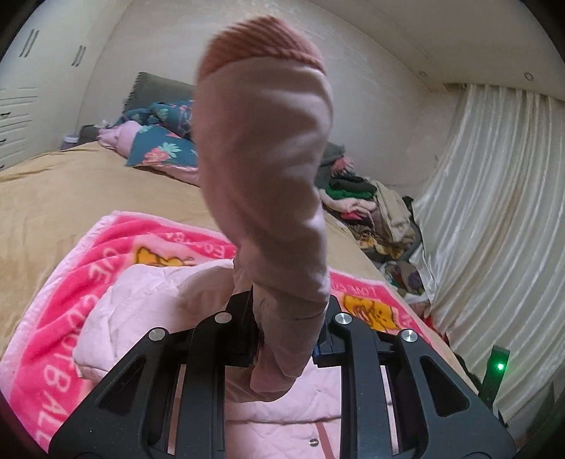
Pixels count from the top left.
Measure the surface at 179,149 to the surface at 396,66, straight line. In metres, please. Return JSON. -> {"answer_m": 2.612}
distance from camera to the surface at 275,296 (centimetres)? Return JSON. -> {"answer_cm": 6.1}
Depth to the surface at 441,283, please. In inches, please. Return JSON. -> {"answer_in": 53.5}
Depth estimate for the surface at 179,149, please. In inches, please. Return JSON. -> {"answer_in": 40.2}
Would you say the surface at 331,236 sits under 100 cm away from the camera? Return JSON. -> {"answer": false}
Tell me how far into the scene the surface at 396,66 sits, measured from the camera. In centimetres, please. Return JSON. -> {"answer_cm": 185.5}
